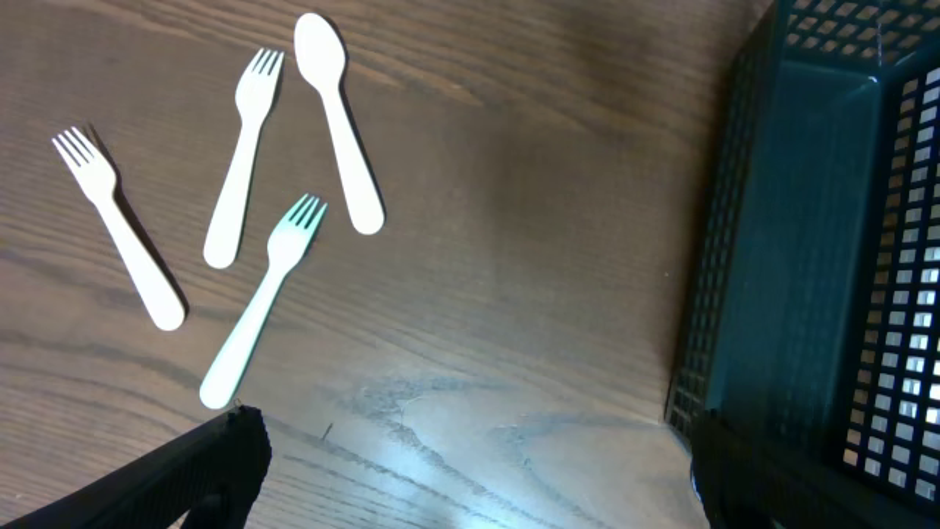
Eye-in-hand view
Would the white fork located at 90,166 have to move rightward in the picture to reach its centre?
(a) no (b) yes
(b) yes
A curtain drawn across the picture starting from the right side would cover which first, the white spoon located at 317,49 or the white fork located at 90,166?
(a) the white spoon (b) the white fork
(a) the white spoon
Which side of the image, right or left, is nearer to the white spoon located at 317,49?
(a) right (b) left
(b) left
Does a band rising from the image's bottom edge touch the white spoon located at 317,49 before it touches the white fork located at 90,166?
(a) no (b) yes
(a) no
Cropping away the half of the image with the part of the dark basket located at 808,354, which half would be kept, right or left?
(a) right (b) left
(b) left
